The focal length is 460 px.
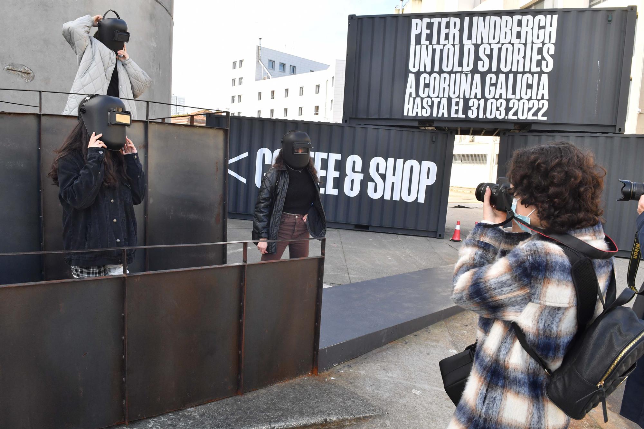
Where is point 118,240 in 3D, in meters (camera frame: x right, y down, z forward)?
(-1.29, 0.17, 2.91)

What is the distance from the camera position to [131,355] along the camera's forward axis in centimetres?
263

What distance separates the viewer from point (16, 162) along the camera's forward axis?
350 centimetres

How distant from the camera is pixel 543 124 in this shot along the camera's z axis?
391 inches

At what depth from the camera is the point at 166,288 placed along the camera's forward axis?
2.72m

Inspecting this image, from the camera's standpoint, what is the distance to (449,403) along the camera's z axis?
11.3 ft

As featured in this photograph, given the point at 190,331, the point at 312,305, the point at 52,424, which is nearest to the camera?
the point at 52,424

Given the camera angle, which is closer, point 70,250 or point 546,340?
point 546,340

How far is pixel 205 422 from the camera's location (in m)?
2.77

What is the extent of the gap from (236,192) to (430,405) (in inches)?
315

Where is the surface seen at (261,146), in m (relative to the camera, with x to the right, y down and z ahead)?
(-1.38, -1.54, 10.48)

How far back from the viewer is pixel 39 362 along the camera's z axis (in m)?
2.33

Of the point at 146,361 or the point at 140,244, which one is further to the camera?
the point at 140,244

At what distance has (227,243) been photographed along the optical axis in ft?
9.65

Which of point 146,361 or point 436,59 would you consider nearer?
point 146,361

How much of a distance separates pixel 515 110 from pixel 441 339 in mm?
7030

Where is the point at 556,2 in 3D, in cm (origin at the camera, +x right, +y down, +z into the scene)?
(1111, -1008, 2180)

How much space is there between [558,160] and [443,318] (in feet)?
12.3

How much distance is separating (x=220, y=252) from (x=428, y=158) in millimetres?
6745

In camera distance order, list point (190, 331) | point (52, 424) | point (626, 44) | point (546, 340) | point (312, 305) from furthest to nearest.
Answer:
1. point (626, 44)
2. point (312, 305)
3. point (190, 331)
4. point (52, 424)
5. point (546, 340)

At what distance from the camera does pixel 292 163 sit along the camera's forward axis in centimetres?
424

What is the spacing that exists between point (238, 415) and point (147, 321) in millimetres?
836

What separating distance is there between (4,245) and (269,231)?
209 cm
